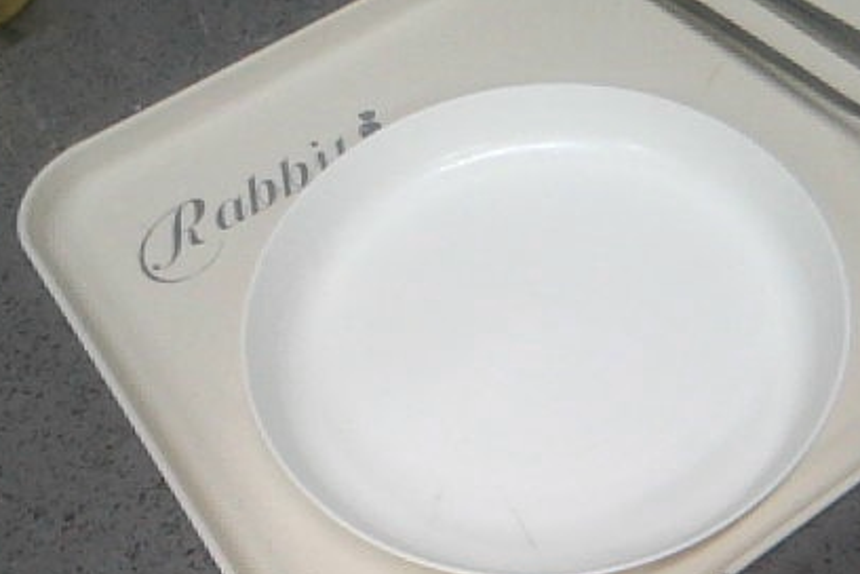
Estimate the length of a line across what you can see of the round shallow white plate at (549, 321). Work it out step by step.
Actual size ~ 18.3 cm
Opposite edges: (245, 332), (848, 332)
Size in pixels = 848 - 245 = 603 px
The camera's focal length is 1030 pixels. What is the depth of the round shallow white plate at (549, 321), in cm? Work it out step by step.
Distance = focal length * actual size / size in pixels = 1030 * 18.3 / 603 = 31.3 cm
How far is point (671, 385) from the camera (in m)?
0.317
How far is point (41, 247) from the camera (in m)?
0.355
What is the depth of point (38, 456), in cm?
32.4
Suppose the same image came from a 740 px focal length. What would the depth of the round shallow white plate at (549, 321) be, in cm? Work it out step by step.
Distance = focal length * actual size / size in pixels = 740 * 18.3 / 603 = 22.5 cm
